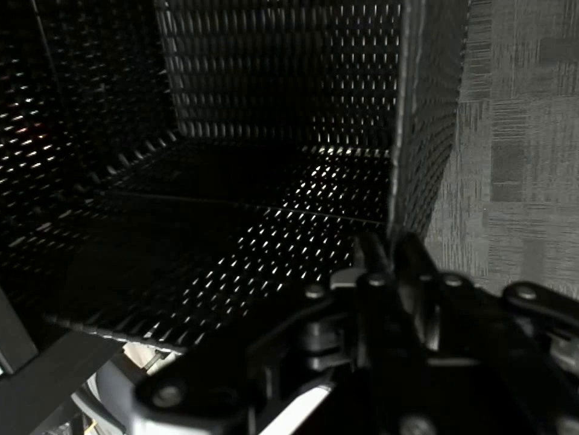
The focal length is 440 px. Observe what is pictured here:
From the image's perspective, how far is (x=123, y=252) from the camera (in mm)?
287

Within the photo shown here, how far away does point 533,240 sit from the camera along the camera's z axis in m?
1.35

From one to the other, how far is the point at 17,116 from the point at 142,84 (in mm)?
117

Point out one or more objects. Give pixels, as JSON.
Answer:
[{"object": "basket", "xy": [407, 121]}]

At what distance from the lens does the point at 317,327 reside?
117 millimetres

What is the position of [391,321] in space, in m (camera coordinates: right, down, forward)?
(0.023, 0.024, 0.100)

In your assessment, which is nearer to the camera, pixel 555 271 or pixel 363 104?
pixel 363 104

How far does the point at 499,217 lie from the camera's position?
1.37 meters

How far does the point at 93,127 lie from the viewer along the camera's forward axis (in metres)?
0.36

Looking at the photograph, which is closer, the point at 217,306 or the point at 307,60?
the point at 217,306

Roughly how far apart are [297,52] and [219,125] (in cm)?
10.5

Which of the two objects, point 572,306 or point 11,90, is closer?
point 572,306

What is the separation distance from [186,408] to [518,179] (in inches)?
55.28

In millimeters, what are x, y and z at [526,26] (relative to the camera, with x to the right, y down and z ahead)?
(605, -486, 1109)

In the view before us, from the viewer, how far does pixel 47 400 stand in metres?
0.26

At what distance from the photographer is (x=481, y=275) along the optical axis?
58.71 inches

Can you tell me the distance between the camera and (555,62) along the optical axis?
43.85 inches

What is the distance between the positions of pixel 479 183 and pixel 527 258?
0.30 meters
